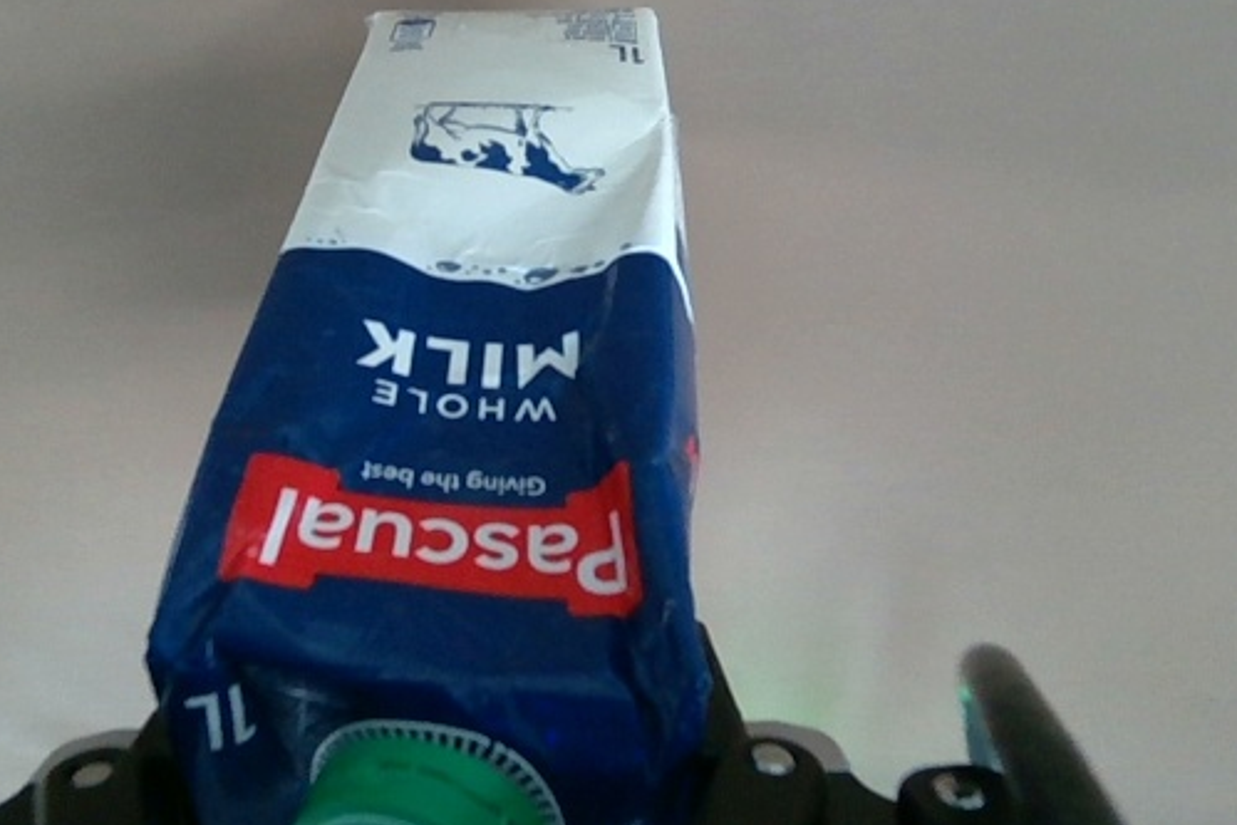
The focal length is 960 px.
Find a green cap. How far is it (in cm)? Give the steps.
Position in the image: (430, 813)
Opposite edges: (301, 810), (559, 810)
Span in pixels = 559 - 301 = 258 px
True span: about 2.7 cm
Distance = focal length * true span / span in pixels = 960 * 2.7 / 258 = 10.0 cm
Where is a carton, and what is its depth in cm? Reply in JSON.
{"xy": [467, 526], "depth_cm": 11.1}
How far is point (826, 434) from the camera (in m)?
0.467
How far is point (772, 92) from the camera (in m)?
0.370
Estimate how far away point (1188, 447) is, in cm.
46.5
